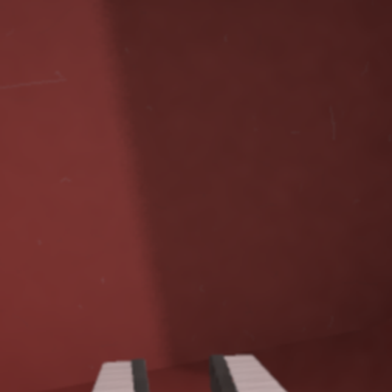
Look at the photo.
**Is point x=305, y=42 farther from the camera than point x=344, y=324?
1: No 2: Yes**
1

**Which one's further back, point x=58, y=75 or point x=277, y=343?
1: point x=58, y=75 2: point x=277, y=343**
2

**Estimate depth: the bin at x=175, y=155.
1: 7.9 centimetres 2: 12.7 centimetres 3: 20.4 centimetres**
3

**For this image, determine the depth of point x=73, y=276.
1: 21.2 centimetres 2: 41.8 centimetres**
1

